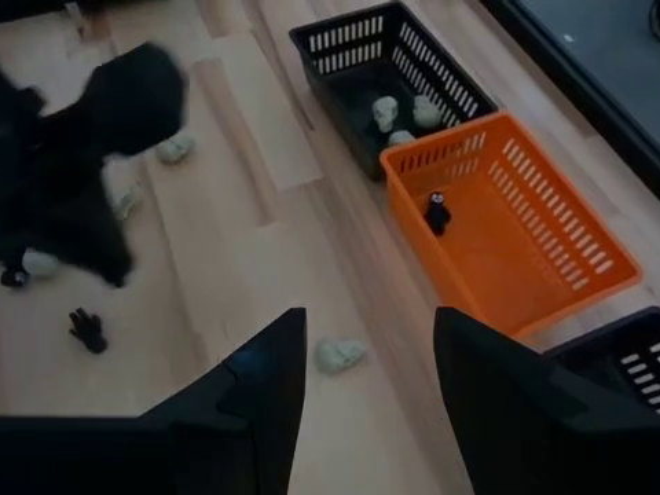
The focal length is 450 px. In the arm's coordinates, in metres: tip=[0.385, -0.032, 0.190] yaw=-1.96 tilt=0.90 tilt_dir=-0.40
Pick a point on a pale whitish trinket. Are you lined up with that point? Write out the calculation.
Pale whitish trinket: at (384, 107)
Going straight down, the gripper lands at: (337, 441)
Gap right in the picture ≈ 0.044 m
Gap up in the picture ≈ 0.266 m
Picture right, in the arm's axes = (cos(yaw), sin(yaw)) = (cos(-1.96), sin(-1.96)) = (-0.379, -0.925)
Picture up, in the arm's axes = (-sin(yaw), cos(yaw)) = (0.925, -0.379)
Move = gap right × picture right + gap up × picture up = 0.044 × (-0.379, -0.925) + 0.266 × (0.925, -0.379) = (0.229, -0.142) m
Target = tip + move = (0.385, -0.032) + (0.229, -0.142) = (0.614, -0.174) m
Distance to move = √(0.229² + (-0.142)²) = 0.269 m
Lined up (within 0.02 m)? 0.269 ≥ 0.02, so no
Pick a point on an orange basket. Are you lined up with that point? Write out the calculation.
Orange basket: at (524, 261)
Going straight down, the gripper lands at: (337, 441)
Gap right in the picture ≈ 0.145 m
Gap up in the picture ≈ 0.126 m
Picture right, in the arm's axes = (cos(yaw), sin(yaw)) = (cos(-1.96), sin(-1.96)) = (-0.379, -0.925)
Picture up, in the arm's axes = (-sin(yaw), cos(yaw)) = (0.925, -0.379)
Move = gap right × picture right + gap up × picture up = 0.145 × (-0.379, -0.925) + 0.126 × (0.925, -0.379) = (0.062, -0.182) m
Target = tip + move = (0.385, -0.032) + (0.062, -0.182) = (0.447, -0.214) m
Distance to move = √(0.062² + (-0.182)²) = 0.192 m
Lined up (within 0.02 m)? 0.192 ≥ 0.02, so no
